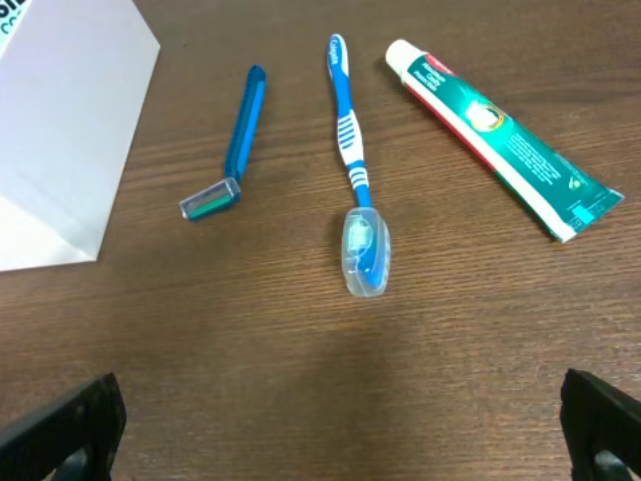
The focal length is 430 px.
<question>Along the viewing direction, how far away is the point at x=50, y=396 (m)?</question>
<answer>0.21 m</answer>
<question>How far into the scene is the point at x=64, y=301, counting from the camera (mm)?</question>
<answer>237 mm</answer>
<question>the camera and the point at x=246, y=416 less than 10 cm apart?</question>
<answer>nope</answer>
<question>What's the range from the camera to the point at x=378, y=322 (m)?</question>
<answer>0.19 m</answer>
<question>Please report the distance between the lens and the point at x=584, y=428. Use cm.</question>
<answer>8 cm</answer>
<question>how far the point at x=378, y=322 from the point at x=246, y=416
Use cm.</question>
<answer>7 cm</answer>
